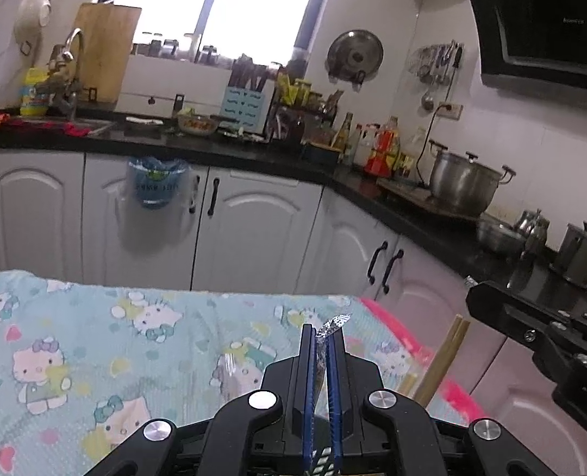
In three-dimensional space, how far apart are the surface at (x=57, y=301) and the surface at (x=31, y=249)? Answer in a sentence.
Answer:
The Euclidean distance from the surface at (x=57, y=301) to the surface at (x=31, y=249) measures 69.5 cm.
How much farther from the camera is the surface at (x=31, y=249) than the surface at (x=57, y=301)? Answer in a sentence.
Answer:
Along the optical axis, the surface at (x=31, y=249) lies beyond the surface at (x=57, y=301) by 45.5 cm.
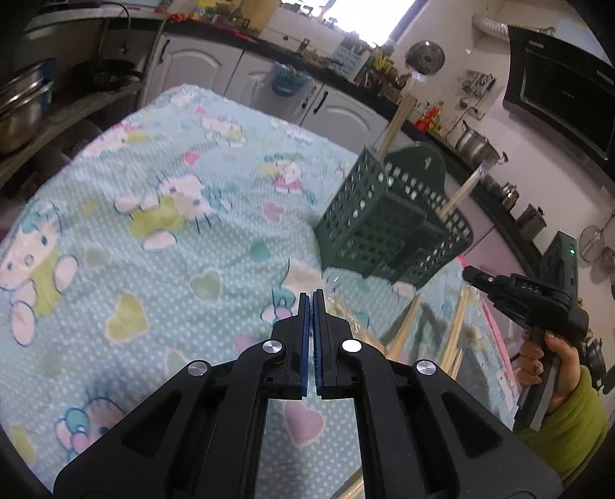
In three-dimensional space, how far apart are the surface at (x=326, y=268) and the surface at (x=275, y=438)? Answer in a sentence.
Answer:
The Euclidean distance from the surface at (x=326, y=268) to the surface at (x=275, y=438) measures 17.6 cm.
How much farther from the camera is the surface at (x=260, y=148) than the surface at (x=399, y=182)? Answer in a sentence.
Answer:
Along the optical axis, the surface at (x=260, y=148) lies beyond the surface at (x=399, y=182) by 11.5 cm.
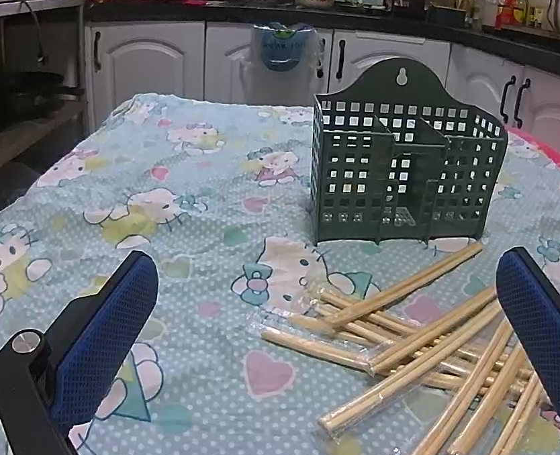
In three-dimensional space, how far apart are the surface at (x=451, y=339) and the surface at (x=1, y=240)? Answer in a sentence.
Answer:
The Euclidean distance from the surface at (x=451, y=339) to the surface at (x=1, y=240) measures 38.3 cm.
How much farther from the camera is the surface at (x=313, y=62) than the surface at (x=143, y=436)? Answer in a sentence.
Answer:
Along the optical axis, the surface at (x=313, y=62) lies beyond the surface at (x=143, y=436) by 103.3 cm.
